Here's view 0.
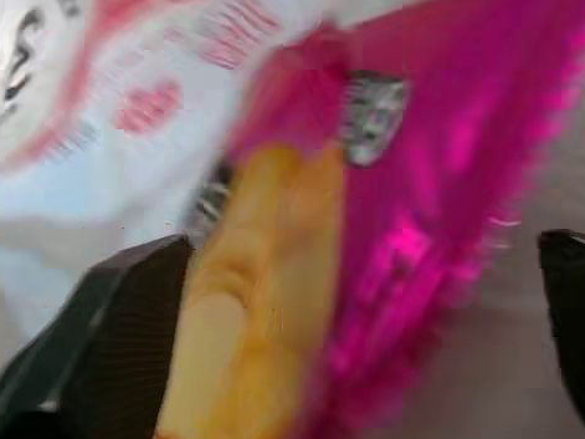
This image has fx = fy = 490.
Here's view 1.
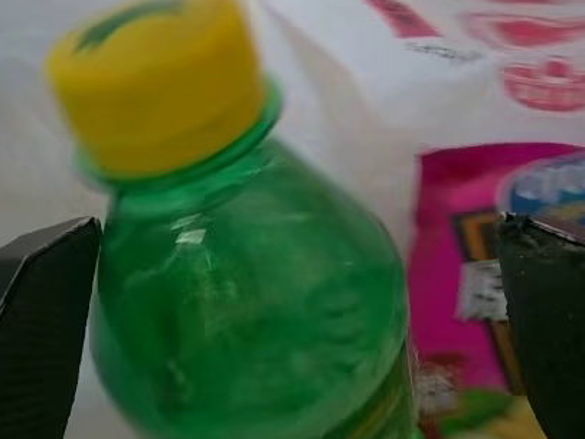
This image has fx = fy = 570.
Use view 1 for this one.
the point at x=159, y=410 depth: 4 inches
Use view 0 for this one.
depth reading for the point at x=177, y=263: 3 inches
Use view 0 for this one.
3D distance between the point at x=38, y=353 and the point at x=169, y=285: 1 inch
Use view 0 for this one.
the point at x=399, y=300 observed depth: 4 inches
